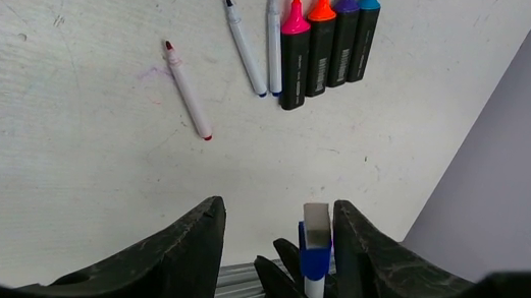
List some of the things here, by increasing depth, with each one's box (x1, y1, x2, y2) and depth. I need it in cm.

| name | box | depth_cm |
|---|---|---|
| blue pen cap | [299, 222, 331, 281] | 15.3 |
| white felt-tip pen | [165, 41, 212, 141] | 28.3 |

